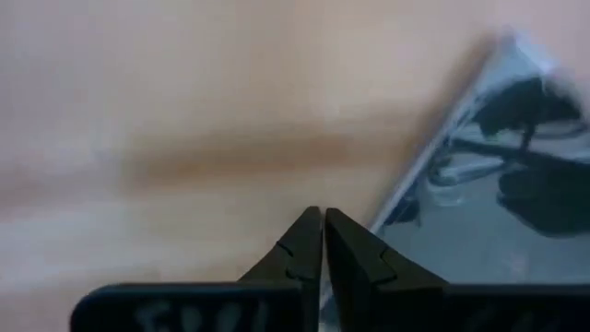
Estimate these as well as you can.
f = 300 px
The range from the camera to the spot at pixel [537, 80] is 10.7 cm.
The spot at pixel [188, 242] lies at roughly 11.7 cm from the camera.
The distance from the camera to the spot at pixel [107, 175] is 10.7 cm.
